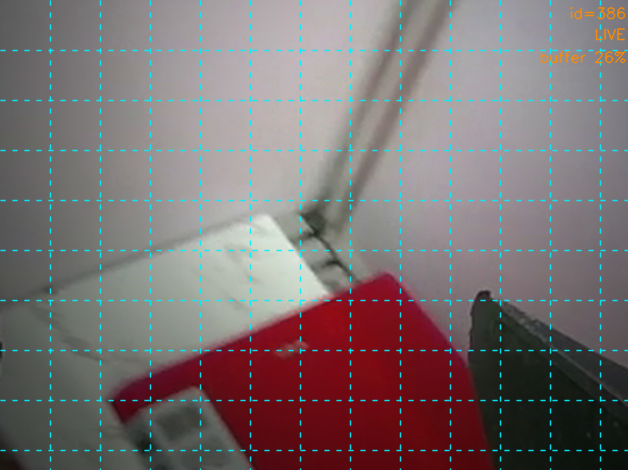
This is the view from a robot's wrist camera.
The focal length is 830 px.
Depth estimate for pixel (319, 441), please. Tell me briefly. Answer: It's 53.9 cm away.
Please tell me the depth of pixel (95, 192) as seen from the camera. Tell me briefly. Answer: 50.7 cm or so.
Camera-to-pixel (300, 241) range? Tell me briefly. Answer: The camera is 67.2 cm from pixel (300, 241).
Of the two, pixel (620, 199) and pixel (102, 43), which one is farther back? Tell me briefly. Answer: Pixel (620, 199), I'd say.
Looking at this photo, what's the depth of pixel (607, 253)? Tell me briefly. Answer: I'd say 50.7 cm.
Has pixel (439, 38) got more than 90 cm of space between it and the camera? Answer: no
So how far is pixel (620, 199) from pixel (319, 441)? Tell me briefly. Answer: Just about 23.6 cm.
